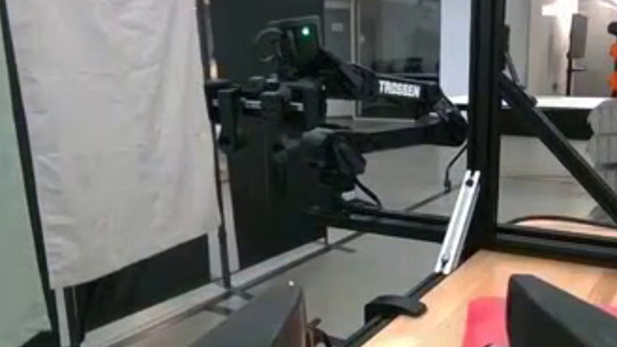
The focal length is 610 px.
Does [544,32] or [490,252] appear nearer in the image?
[490,252]

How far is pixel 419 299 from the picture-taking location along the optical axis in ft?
2.109

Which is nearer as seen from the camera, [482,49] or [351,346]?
[351,346]

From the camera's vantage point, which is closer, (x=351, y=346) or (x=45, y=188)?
(x=351, y=346)

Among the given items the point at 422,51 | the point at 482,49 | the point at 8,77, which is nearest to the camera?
the point at 482,49

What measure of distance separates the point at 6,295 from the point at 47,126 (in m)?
0.553

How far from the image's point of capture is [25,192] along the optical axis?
198.6cm

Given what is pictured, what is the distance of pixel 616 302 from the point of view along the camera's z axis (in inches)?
24.02

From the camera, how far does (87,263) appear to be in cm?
221.7

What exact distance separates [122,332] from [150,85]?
3.264 ft

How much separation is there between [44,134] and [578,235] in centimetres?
175.6

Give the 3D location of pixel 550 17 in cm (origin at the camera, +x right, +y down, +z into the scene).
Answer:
(176.6, -113.2, 434.9)

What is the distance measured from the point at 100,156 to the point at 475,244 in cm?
173.5

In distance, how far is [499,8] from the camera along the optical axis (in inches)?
29.07

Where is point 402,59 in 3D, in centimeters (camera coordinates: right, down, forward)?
(75.5, -90.7, 483.8)

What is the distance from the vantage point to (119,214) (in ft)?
7.581

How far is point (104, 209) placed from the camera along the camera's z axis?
226.0cm

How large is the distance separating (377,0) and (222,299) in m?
2.868

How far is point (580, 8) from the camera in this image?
4.258m

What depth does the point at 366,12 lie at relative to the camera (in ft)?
15.850

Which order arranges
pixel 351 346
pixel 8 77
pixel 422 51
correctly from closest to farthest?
pixel 351 346 → pixel 8 77 → pixel 422 51

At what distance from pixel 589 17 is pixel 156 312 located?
11.643ft

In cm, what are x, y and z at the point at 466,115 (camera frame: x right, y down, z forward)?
(22.4, -8.2, 85.3)
